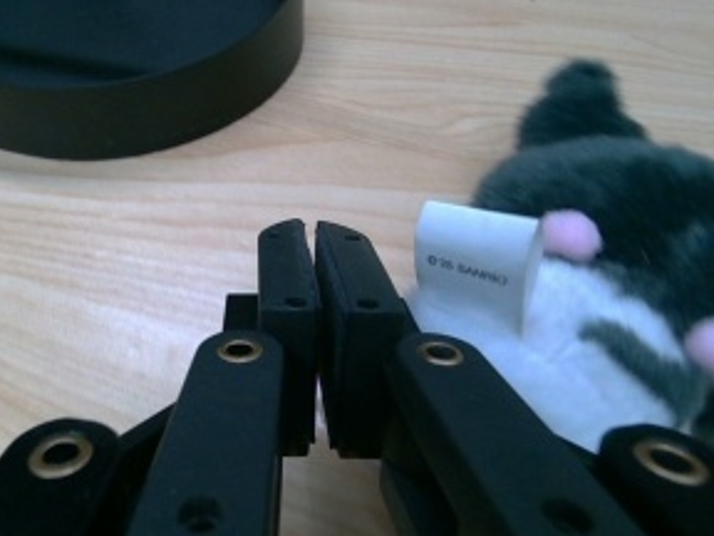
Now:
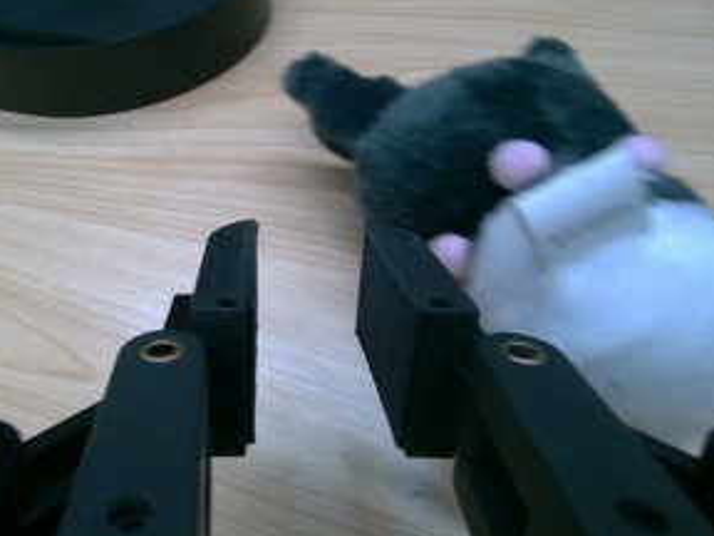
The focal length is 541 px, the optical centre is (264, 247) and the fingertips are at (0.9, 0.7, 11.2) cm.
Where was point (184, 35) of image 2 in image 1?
[214, 72]
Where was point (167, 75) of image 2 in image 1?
[192, 115]
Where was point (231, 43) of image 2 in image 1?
[267, 76]
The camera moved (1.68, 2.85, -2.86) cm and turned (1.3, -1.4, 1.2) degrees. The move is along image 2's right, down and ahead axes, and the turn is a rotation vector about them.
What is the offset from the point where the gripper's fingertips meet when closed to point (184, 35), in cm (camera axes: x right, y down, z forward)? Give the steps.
Same point in image 1: (214, 72)
Lens distortion: small
Corrected for the turn = (214, 72) rotated by (-1.3, 1.4, -1.2) degrees = (224, 87)
Shift in y = 87 - 35 = 52 px
Pixels from centre = 87 - 247 = -160 px
Depth = (focal length * move down - pixels from centre * move ahead) / shift = (541 * 2.85 - (-160) * (-2.86)) / 52 = (1541.85 - 457.6) / 52 = 1084.25 / 52 = 20.9 cm
Right of the camera = (x - centre x) * depth / focal length = (184 - 264) * 20.9 / 541 = -3.1 cm
Down from the camera = (y - centre y) * depth / focal length = (35 - 247) * 20.9 / 541 = -8.2 cm
From the fingertips = (right, down, depth) - fingertips = (-3.1, -8.2, 20.9) - (0.9, 0.7, 11.2) = (-4.0, -8.9, 9.7) cm
Would closing now pinch that exact spot? no
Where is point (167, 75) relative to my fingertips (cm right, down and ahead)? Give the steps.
Same point in image 1: (192, 115)
Lens distortion: small
Corrected for the turn = (192, 115) rotated by (-1.3, 1.4, -1.2) degrees = (203, 130)
Shift in y = 130 - 75 = 55 px
Pixels from centre = 130 - 247 = -117 px
Depth = (focal length * move down - pixels from centre * move ahead) / shift = (541 * 2.85 - (-117) * (-2.86)) / 55 = (1541.85 - 334.62) / 55 = 1207.23 / 55 = 21.9 cm
Right of the camera = (x - centre x) * depth / focal length = (167 - 264) * 21.9 / 541 = -3.9 cm
Down from the camera = (y - centre y) * depth / focal length = (75 - 247) * 21.9 / 541 = -7.0 cm
From the fingertips = (right, down, depth) - fingertips = (-3.9, -7.0, 21.9) - (0.9, 0.7, 11.2) = (-4.8, -7.7, 10.7) cm
Would closing now pinch that exact spot? no
